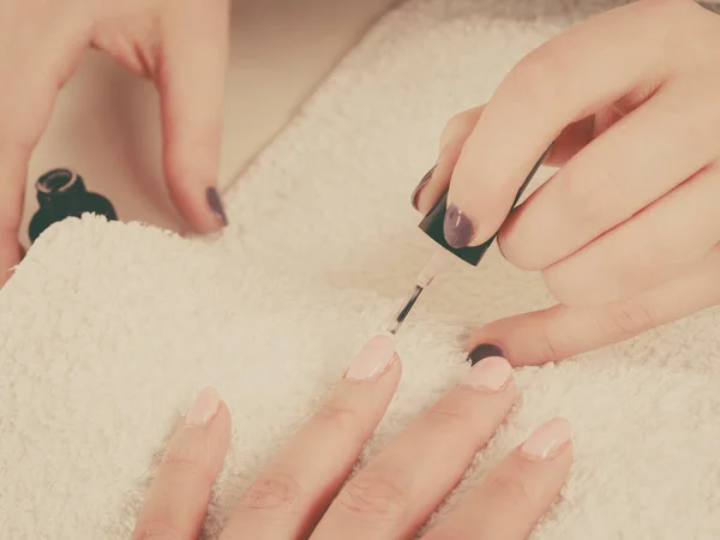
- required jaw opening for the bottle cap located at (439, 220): 2 cm
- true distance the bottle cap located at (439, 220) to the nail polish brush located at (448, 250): 1 cm
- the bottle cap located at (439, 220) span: 4 cm
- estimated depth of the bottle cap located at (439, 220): 26 cm
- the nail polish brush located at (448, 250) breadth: 2 cm
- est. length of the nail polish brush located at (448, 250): 6 cm
